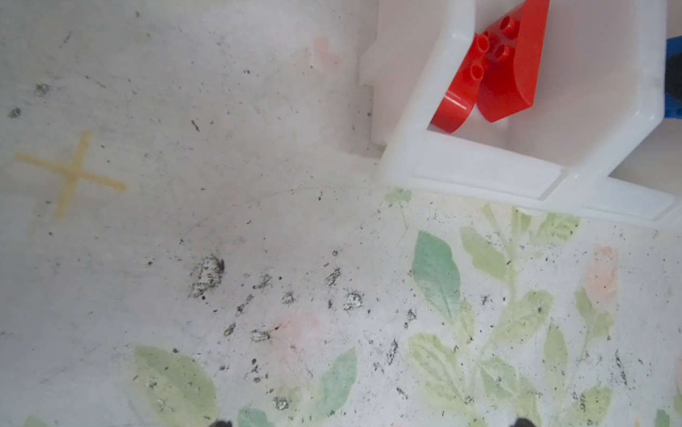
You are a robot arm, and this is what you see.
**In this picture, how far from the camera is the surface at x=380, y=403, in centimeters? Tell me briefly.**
The surface at x=380, y=403 is at a depth of 17.9 cm.

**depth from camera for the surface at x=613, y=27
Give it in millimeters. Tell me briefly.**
The surface at x=613, y=27 appears at a camera distance of 167 mm.

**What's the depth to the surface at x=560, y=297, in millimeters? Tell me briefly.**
Looking through the camera, the surface at x=560, y=297 is about 236 mm away.

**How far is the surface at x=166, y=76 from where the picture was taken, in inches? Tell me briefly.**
The z-distance from the camera to the surface at x=166, y=76 is 6.2 in.

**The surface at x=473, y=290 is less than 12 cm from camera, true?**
No.

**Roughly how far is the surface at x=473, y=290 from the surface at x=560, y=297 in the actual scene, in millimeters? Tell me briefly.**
Measured point to point, the surface at x=473, y=290 and the surface at x=560, y=297 are 81 mm apart.

